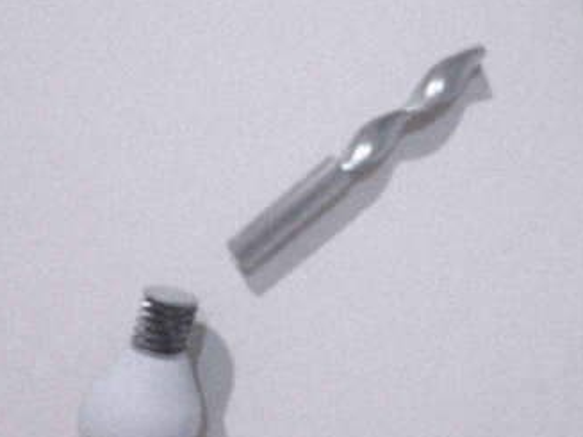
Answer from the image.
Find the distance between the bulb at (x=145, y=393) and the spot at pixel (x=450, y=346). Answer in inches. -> ~3.6 inches
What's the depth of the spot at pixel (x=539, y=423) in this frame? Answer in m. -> It's 0.173 meters away.
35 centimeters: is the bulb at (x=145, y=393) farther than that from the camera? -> No.
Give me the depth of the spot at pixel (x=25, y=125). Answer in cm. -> Maybe 19.3 centimeters.
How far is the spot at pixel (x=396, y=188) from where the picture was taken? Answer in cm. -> 17.7 centimeters.
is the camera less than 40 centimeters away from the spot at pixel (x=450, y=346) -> Yes.
